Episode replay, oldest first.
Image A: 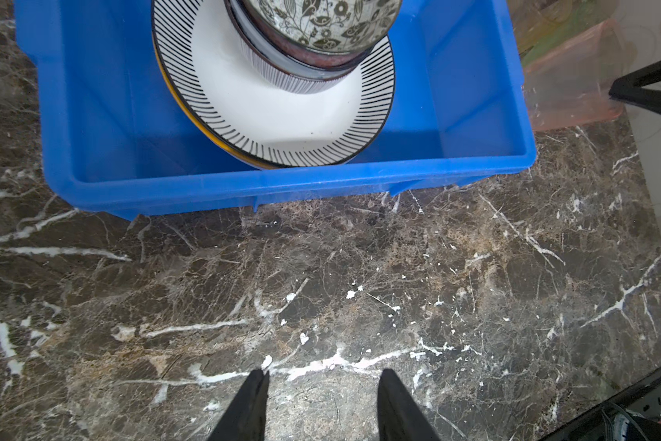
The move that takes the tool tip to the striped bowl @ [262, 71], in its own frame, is 41 mm left, 102 mm up and 164 mm forward.
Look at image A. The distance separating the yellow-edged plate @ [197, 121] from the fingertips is 189 mm.
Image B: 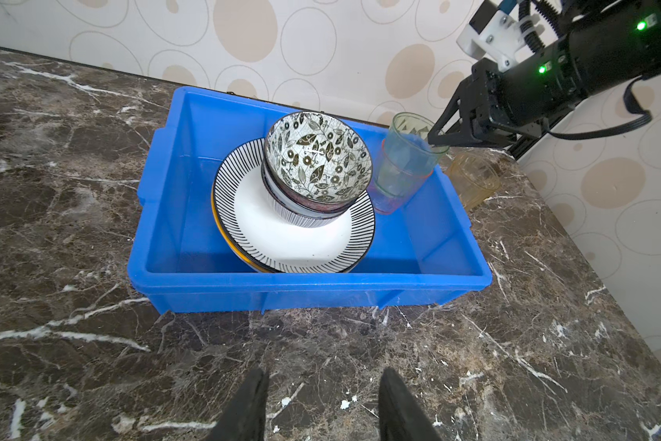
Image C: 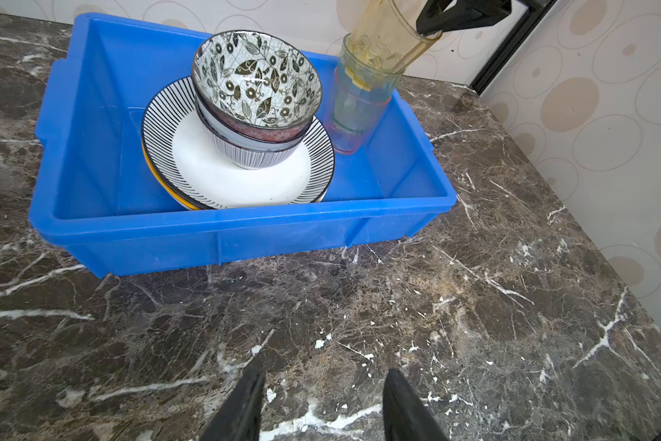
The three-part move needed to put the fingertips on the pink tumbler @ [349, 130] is 44 mm right, 44 mm up and 333 mm forward.
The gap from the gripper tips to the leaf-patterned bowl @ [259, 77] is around 299 mm.
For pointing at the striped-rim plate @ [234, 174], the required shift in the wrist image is up.
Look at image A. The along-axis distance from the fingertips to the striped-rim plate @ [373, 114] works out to 209 mm.
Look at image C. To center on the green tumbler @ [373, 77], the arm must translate right.
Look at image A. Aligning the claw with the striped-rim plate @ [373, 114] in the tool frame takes 51 mm right and 72 mm up.
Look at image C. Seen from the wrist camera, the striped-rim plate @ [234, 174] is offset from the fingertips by 96 mm left.
